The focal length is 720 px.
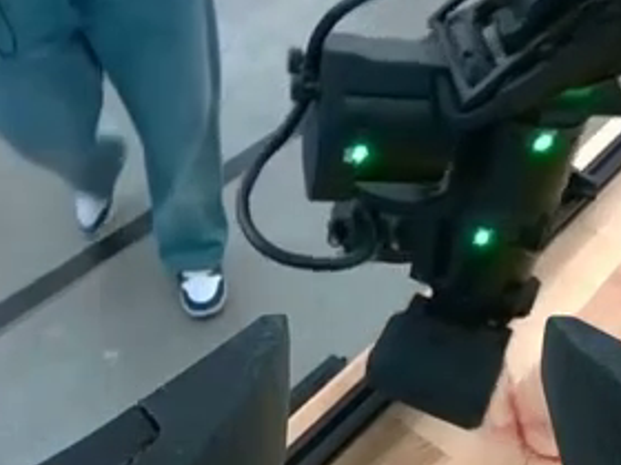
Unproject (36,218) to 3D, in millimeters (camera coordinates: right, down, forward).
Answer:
(-723, -39, 1947)

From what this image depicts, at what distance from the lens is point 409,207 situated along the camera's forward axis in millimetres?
354

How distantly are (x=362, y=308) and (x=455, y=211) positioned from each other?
131.0cm

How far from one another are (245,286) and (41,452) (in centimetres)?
55.5

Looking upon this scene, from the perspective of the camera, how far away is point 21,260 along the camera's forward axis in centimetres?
183.5

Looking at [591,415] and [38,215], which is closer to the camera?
[591,415]

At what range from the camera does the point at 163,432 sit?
0.227 ft

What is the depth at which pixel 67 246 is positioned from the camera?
1.859m

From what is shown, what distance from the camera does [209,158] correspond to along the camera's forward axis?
1.444 meters

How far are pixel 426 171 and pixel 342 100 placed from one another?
52mm

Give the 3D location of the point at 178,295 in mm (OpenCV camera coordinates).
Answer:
(-306, 147, 1709)

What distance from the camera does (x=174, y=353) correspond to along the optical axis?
1582mm

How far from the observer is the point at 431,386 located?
13.29 inches

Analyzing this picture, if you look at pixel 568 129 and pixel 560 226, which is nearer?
pixel 568 129

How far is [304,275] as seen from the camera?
1730 millimetres

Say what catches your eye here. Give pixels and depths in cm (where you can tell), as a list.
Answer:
- person (103, 16): 123.2 cm
- red rubber band (528, 426)

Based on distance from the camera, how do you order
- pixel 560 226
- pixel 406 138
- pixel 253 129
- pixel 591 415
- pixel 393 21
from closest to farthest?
pixel 591 415
pixel 406 138
pixel 560 226
pixel 253 129
pixel 393 21

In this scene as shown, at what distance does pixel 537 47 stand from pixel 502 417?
0.266 metres
